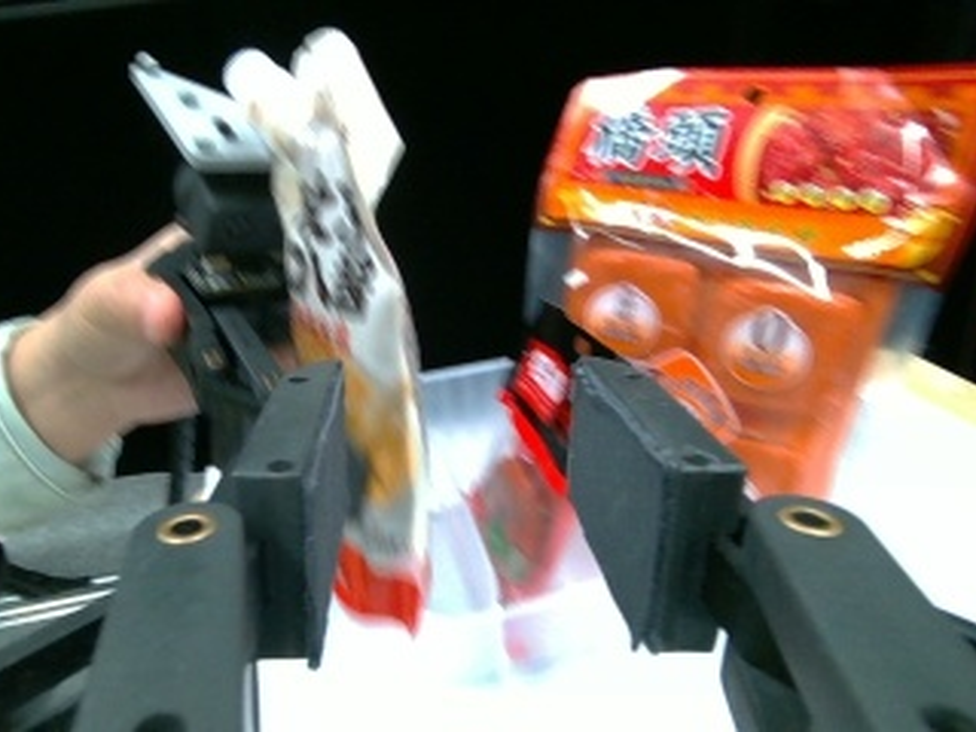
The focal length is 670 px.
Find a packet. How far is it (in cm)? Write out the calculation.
Position in the image: (764, 196)
Opposite edges: (546, 156), (923, 298)
Size in pixels = sqrt((923 - 546)**2 + (298 - 156)**2) = 403 px
Physical size ~ 18.6 cm
Distance from the camera = focal length * physical size / size in pixels = 670 * 18.6 / 403 = 30.9 cm
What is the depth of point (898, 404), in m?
0.462
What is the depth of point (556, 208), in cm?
35.6
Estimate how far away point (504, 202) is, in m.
1.192
